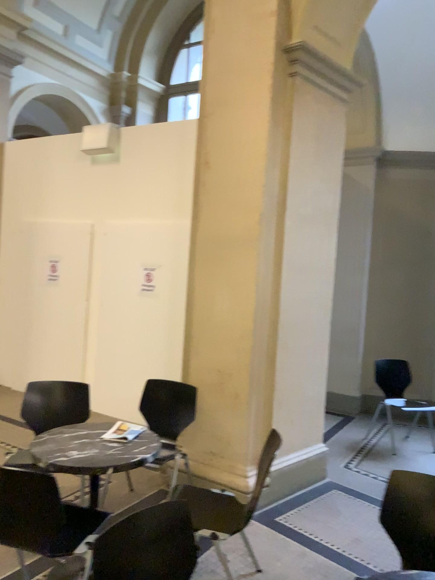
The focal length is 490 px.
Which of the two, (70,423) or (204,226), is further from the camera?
(204,226)

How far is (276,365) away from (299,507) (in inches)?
38.8

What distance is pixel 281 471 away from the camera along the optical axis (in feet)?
11.7

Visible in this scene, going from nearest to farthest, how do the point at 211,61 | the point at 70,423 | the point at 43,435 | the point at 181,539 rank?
the point at 181,539
the point at 43,435
the point at 70,423
the point at 211,61

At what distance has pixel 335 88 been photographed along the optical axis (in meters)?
3.65

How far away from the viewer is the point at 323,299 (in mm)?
3779

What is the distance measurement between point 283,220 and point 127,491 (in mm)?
2196

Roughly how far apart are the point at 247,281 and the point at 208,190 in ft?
2.42

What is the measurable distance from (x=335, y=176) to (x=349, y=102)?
63cm

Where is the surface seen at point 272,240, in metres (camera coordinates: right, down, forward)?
(0.37, -0.34, 3.38)

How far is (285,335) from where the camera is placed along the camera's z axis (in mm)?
3584

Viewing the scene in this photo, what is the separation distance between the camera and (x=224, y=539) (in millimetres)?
2920

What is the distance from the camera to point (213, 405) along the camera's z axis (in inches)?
138

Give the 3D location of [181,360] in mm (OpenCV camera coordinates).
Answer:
(-358, 692, 4664)

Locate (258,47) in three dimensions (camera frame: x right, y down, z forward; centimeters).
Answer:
(27, -164, 331)

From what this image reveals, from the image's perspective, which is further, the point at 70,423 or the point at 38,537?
the point at 70,423

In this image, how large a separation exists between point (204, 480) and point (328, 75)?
10.1ft

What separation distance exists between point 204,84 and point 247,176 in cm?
89

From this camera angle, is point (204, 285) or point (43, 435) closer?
point (43, 435)

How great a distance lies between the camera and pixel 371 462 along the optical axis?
4277mm

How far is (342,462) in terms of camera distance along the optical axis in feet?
13.9

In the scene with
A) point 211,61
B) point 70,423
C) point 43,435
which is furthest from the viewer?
point 211,61

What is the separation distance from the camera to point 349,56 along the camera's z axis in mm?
3783
